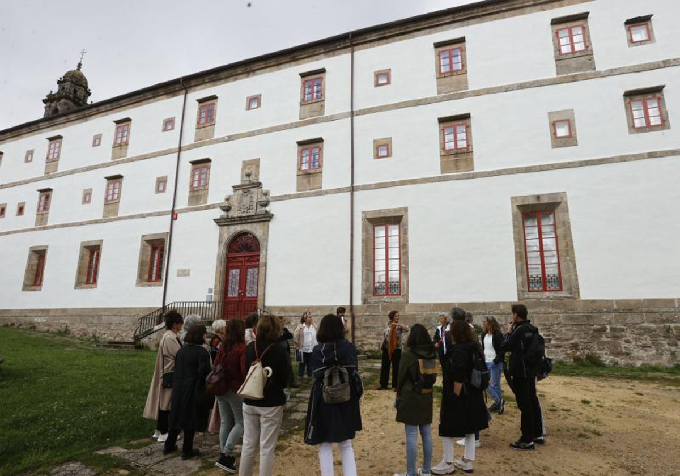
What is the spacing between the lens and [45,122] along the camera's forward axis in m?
22.1

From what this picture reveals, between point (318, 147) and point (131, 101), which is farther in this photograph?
point (131, 101)

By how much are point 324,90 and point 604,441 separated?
14225 mm

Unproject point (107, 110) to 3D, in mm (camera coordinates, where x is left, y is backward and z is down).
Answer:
(11570, -20641, -6372)

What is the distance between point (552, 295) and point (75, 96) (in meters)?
30.9

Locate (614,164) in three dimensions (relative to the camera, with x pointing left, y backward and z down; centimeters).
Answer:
(-780, -1177, -209)

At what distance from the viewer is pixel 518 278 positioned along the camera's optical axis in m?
12.0

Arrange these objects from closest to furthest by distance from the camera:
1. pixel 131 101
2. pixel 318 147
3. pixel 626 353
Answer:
pixel 626 353
pixel 318 147
pixel 131 101

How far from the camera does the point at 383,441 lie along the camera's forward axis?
5.55 meters

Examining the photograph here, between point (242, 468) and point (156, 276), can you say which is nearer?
point (242, 468)

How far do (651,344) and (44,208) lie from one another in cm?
2528

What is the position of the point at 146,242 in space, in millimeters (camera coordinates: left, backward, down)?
(8269, -17688, 206)

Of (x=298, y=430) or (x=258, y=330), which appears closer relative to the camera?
(x=258, y=330)

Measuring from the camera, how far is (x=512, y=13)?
552 inches

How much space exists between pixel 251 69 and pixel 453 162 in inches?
386

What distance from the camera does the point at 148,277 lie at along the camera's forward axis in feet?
57.4

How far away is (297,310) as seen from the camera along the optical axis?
1427 cm

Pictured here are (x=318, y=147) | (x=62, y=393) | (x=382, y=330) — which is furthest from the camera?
(x=318, y=147)

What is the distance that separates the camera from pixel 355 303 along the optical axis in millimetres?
13555

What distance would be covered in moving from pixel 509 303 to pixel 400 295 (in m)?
3.23

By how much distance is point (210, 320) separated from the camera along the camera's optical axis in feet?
49.2

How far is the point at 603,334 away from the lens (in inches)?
434

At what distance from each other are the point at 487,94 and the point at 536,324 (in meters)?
7.50
